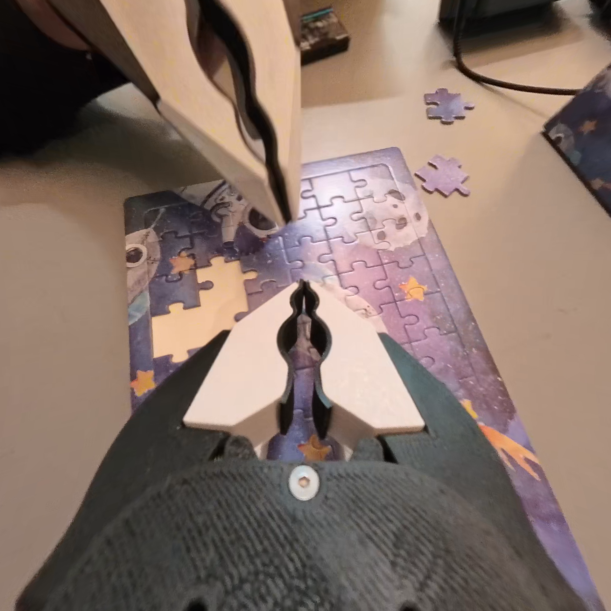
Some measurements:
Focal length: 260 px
What distance is the surface at (603, 248) from the camera at?

0.175 m

Looking at this photo, would you say the surface at (503, 441) is nearer to the camera than the surface at (160, 261)?

yep

Distance of the surface at (565, 72) from the lens?

0.226 m

